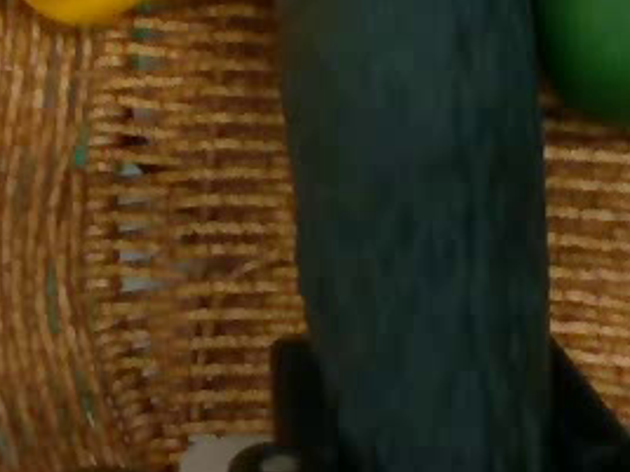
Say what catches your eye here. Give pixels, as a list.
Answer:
- cucumber [410, 212]

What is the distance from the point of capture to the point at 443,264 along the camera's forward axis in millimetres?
162

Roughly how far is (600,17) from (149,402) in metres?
0.119

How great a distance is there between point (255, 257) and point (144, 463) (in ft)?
0.148

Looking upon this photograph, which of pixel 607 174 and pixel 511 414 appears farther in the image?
pixel 607 174

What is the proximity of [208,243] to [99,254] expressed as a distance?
0.073ft

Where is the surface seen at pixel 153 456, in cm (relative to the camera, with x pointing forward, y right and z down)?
(27.0, -3.1, 4.2)

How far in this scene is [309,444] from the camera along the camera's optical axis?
155 millimetres

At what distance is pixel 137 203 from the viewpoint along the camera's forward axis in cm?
27.9

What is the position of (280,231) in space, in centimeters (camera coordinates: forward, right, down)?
(26.9, -0.6, -0.1)

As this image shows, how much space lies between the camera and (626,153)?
0.253 m

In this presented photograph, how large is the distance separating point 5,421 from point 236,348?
4.6cm

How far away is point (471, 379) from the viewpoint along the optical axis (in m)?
0.159

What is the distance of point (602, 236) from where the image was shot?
253 millimetres

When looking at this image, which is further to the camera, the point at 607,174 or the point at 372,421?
the point at 607,174

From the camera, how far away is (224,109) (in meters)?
0.275

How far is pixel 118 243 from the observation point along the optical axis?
276 millimetres
